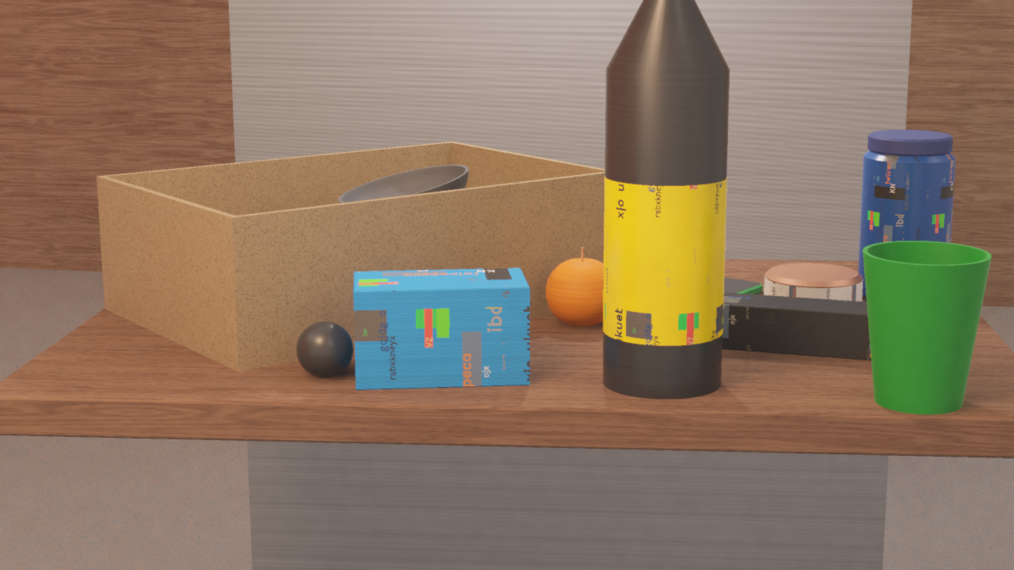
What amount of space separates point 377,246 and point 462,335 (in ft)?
0.478

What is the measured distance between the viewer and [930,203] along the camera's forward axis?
1.380m

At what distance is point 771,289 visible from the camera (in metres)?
1.371

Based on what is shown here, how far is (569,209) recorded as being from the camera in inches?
53.96

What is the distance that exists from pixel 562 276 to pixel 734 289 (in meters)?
0.203

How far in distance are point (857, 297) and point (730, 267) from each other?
227mm

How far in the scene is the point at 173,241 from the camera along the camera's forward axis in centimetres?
126.8

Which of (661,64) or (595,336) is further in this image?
(595,336)

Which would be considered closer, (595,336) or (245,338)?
(245,338)

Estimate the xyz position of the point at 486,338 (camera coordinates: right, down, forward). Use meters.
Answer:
(-0.015, 0.039, 1.153)

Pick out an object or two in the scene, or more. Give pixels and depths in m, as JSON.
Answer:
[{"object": "box", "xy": [441, 328], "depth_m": 1.148}, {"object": "jar", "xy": [906, 188], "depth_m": 1.377}]

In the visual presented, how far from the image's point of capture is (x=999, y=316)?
13.553ft

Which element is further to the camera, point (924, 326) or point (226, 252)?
point (226, 252)

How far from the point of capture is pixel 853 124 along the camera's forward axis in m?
1.839

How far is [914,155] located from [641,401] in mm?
412

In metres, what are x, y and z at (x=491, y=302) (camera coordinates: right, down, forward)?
(-0.011, 0.012, 1.147)

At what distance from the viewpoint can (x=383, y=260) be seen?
1264 mm

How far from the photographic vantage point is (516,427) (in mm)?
1114
